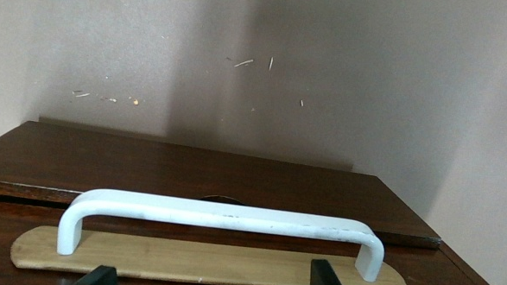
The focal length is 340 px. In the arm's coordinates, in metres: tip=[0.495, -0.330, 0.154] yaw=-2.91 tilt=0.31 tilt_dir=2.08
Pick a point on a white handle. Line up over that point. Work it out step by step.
White handle: pixel (223, 218)
Going straight down, the gripper lands at: (208, 186)
Error right in the image ≈ 0.006 m
Error up in the image ≈ 0.024 m (as if seen from straight overhead; perspective puts the point's pixel below the landing spot)
Image right, in the arm's axes = (cos(yaw), sin(yaw)) = (cos(-2.91), sin(-2.91)) = (-0.973, -0.230)
Image up, in the arm's axes = (-sin(yaw), cos(yaw)) = (0.230, -0.973)
Move = error right * image right + error up * image up = 0.006 * (-0.973, -0.230) + 0.024 * (0.230, -0.973) = (0.000, -0.025) m
Target = tip + move = (0.495, -0.330) + (0.000, -0.025) = (0.495, -0.355) m
Distance to move = sqrt(0.000^2 + (-0.025)^2) = 0.025 m
Lined up already (within 0.02 m)? 0.025 >= 0.02, so no
